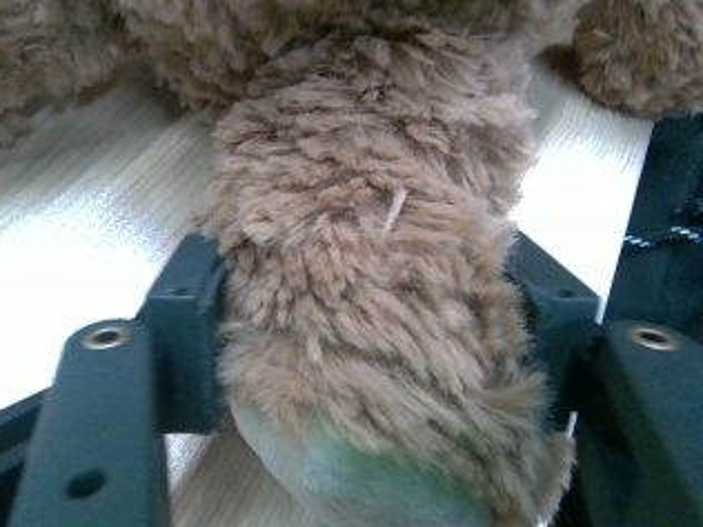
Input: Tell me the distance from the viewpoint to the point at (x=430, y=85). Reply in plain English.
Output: The range from the camera to the point at (x=430, y=85) is 7.7 cm.
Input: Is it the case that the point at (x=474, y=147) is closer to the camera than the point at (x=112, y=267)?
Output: yep
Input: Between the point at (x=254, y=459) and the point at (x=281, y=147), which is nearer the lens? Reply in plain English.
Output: Of the point at (x=281, y=147) and the point at (x=254, y=459), the lower depth value goes to the point at (x=281, y=147).
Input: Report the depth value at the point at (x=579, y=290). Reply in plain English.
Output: The distance from the camera to the point at (x=579, y=290) is 7.5 cm.
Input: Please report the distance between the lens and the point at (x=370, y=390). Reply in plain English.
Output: The estimated depth of the point at (x=370, y=390) from the camera is 6.5 cm.
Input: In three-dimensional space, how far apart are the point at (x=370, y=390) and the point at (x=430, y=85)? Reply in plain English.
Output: As the crow flies, the point at (x=370, y=390) to the point at (x=430, y=85) is 4.8 cm.
